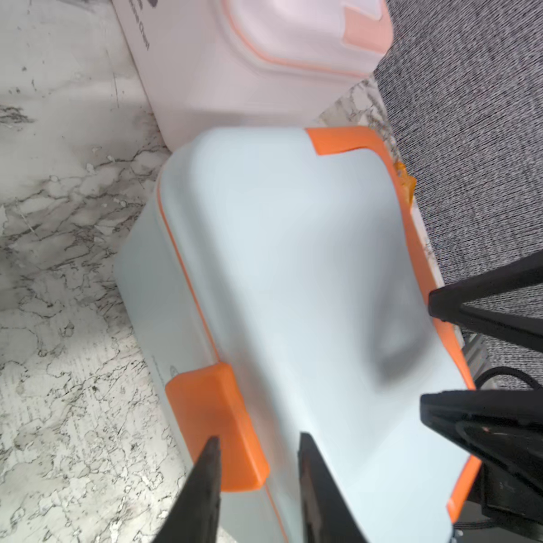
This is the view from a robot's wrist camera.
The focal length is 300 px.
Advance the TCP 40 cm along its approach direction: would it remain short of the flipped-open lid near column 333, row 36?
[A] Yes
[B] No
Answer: B
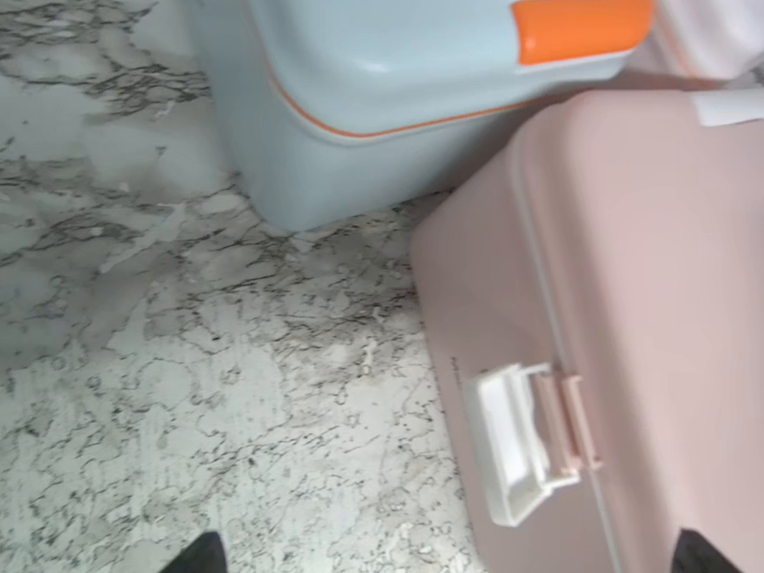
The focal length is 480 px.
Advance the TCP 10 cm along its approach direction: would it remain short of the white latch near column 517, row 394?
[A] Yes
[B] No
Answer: B
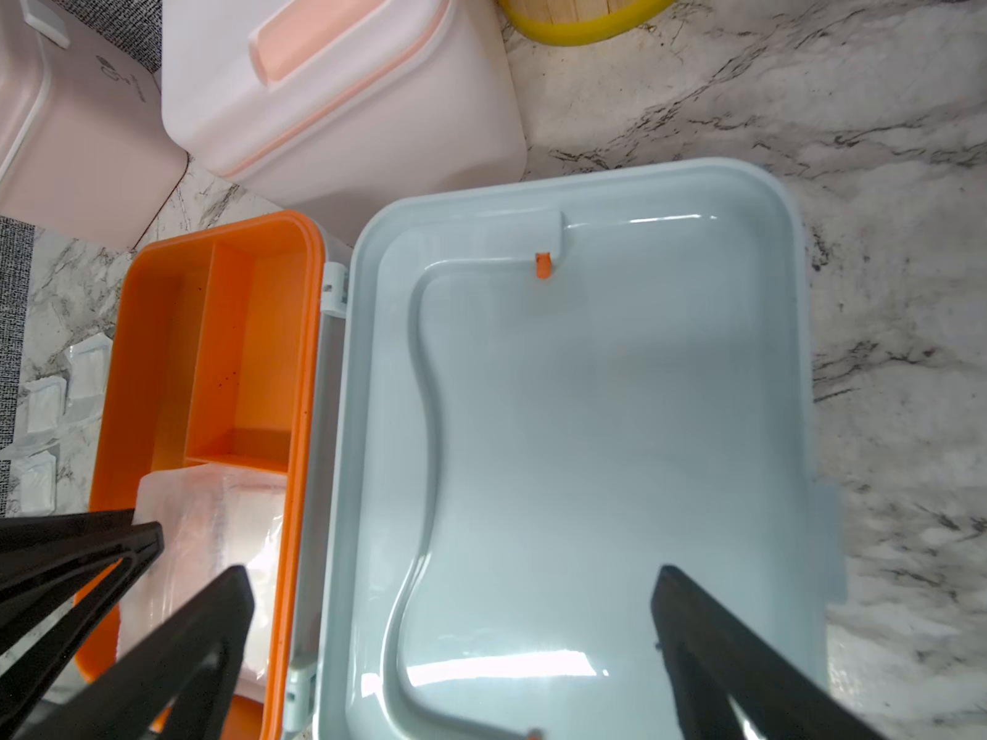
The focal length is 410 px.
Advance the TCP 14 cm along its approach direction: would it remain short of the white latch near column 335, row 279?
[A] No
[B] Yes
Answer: A
